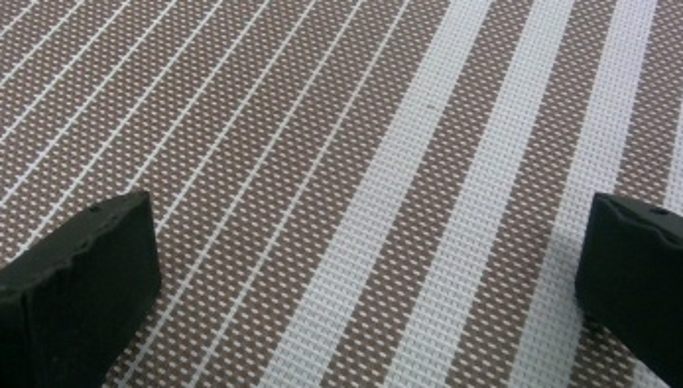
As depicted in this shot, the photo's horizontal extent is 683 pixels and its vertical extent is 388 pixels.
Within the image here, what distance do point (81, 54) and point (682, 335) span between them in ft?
0.486

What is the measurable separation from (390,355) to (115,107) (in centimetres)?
9.3

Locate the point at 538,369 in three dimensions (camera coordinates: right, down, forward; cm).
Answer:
(4.0, 3.6, 9.0)

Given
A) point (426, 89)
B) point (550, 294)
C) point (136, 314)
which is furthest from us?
point (426, 89)

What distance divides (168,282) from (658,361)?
0.302 feet

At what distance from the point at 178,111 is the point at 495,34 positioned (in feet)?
0.301

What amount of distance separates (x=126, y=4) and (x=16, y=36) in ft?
0.106

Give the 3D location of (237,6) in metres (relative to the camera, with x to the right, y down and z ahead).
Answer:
(-0.031, -0.056, 0.126)

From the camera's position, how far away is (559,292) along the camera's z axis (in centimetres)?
9.6

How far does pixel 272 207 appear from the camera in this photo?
0.102 m

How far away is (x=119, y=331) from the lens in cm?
7.0

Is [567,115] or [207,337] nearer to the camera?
[207,337]

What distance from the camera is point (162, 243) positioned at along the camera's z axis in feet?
0.320

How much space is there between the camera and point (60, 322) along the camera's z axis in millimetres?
56

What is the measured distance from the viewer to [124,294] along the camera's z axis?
0.071m

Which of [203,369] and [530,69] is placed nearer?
[203,369]

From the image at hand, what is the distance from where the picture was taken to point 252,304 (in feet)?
0.305

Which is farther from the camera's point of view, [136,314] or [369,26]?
[369,26]

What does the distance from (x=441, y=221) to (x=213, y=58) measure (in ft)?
0.250

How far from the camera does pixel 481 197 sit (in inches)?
4.10

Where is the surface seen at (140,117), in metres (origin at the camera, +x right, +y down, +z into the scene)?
(-0.053, -0.020, 0.110)

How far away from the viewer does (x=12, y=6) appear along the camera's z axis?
4.86 inches

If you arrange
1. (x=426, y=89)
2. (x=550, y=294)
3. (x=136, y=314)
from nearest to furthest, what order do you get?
(x=136, y=314)
(x=550, y=294)
(x=426, y=89)
